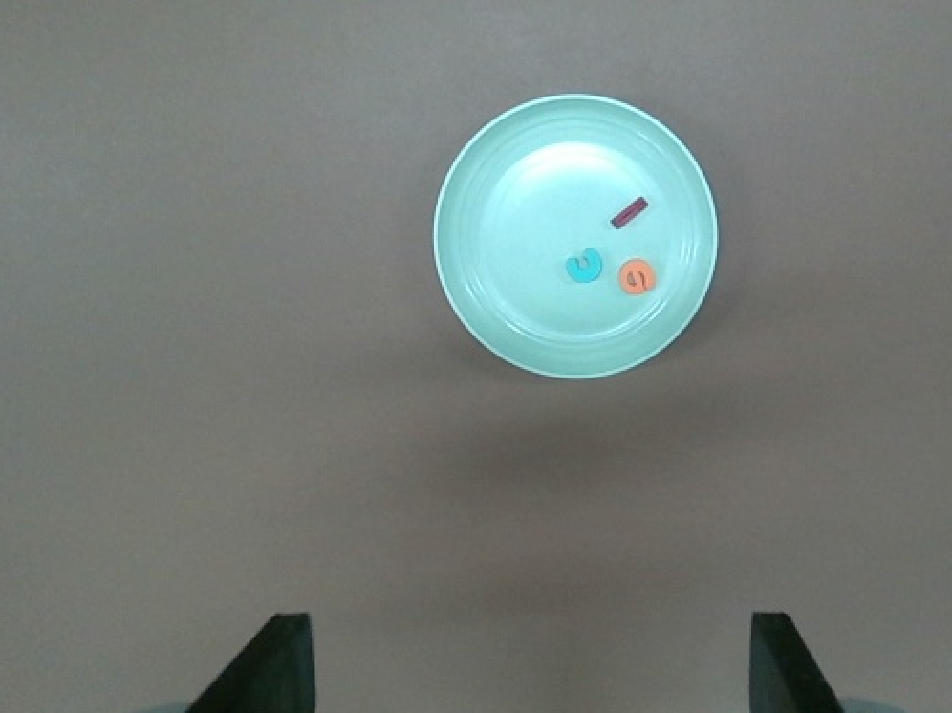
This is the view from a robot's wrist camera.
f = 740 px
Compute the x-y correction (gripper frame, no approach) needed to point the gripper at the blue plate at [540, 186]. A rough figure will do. Shift 0.02 metres to the left and 0.15 metres up.
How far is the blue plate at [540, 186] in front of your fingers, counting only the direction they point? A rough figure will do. 0.38 metres in the pointing direction.
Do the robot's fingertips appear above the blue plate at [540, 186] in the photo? No.
